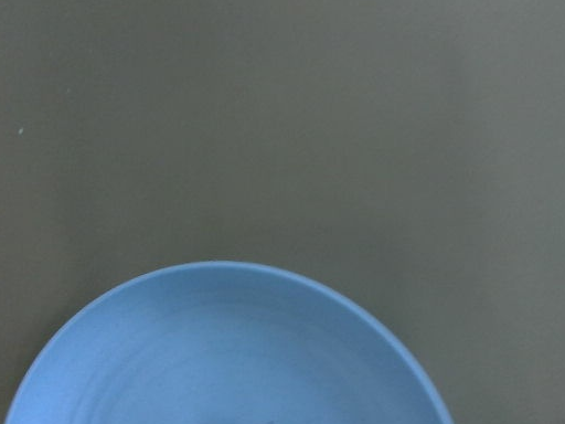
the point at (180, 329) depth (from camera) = 24.9 cm.
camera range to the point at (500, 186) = 23.2 cm.
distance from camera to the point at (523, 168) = 23.0 cm.
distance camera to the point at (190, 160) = 26.1 cm.
